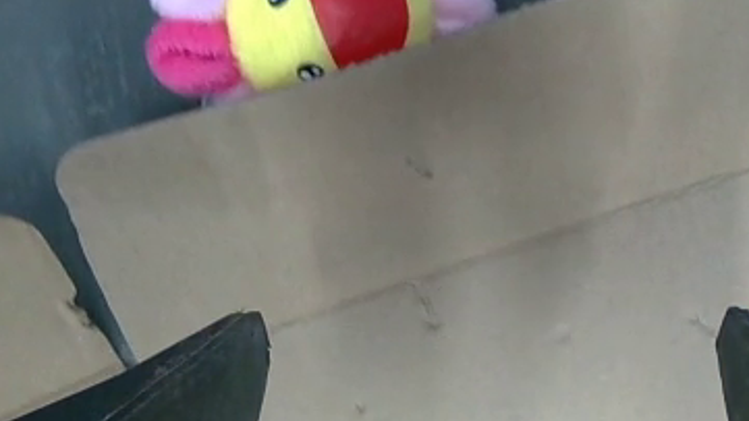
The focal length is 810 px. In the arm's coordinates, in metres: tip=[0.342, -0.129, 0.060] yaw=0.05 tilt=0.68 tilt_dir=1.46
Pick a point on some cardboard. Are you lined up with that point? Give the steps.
Cardboard: at (494, 235)
Where the gripper would land if lowered vertically: (468, 273)
Error right in the image ≈ 0.006 m
Error up in the image ≈ 0.009 m
Image right, in the arm's axes = (cos(yaw), sin(yaw)) = (cos(0.05), sin(0.05)) = (0.999, 0.050)
Image up, in the arm's axes = (-sin(yaw), cos(yaw)) = (-0.050, 0.999)
Move = error right × image right + error up × image up = 0.006 × (0.999, 0.050) + 0.009 × (-0.050, 0.999) = (0.006, 0.009) m
New position = tip + move = (0.342, -0.129) + (0.006, 0.009) = (0.348, -0.120) m
Distance to move = √(0.006² + 0.009²) = 0.011 m
Lined up (within 0.02 m)? 0.011 < 0.02, so yes
